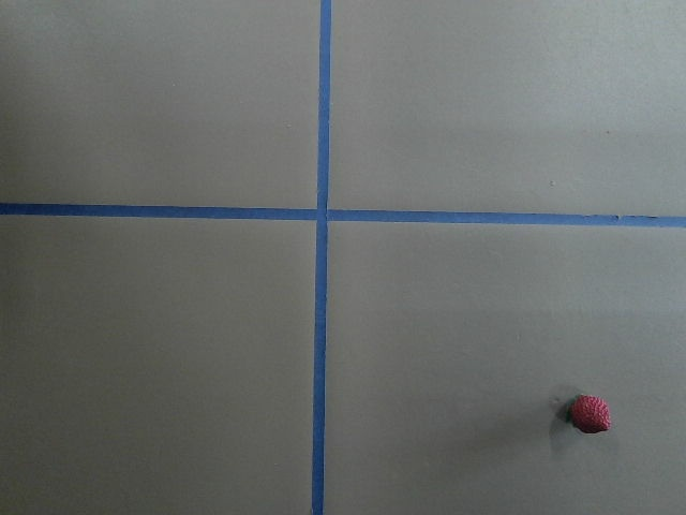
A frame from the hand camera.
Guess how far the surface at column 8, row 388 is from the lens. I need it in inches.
16.5 inches
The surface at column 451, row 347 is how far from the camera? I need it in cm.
43.5 centimetres
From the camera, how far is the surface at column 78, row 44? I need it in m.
0.442 metres
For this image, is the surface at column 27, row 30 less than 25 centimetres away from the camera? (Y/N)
N
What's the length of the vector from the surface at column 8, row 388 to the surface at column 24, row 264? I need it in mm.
106 millimetres
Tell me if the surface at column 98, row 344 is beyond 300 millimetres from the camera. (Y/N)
Y
